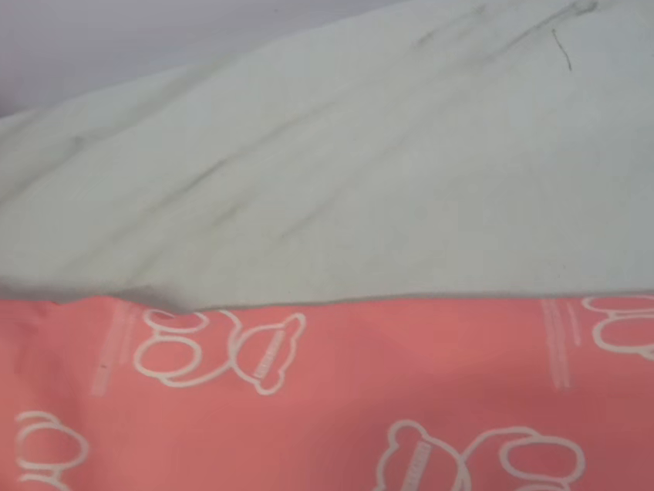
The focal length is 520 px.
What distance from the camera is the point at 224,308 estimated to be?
0.226 meters

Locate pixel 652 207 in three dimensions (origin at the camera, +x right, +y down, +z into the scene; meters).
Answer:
(0.136, -0.014, 0.213)

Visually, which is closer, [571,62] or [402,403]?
[402,403]

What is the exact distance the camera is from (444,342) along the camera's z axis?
0.180m

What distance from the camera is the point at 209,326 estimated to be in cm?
20.5

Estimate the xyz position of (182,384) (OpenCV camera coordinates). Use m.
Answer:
(-0.054, 0.050, 0.194)

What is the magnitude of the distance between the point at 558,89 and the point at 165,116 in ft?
0.746

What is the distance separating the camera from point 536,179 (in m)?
0.237

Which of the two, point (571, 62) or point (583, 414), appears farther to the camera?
point (571, 62)

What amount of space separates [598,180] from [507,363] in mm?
103

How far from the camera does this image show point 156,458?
0.181 metres

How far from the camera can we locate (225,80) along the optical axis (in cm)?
34.8

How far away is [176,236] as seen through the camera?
263 mm

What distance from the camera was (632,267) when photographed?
0.197 meters

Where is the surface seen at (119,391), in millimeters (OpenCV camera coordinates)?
(-79, 53, 197)

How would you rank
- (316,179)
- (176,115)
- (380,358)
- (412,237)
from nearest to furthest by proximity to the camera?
(380,358) < (412,237) < (316,179) < (176,115)

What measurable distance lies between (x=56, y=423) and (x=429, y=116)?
21.8 centimetres

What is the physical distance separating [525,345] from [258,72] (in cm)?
24.5

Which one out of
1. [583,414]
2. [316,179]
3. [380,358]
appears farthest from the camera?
[316,179]

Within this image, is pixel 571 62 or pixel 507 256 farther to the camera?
pixel 571 62

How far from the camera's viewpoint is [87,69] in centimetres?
41.8

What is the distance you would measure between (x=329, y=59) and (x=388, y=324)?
7.90 inches

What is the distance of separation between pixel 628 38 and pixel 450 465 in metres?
0.248
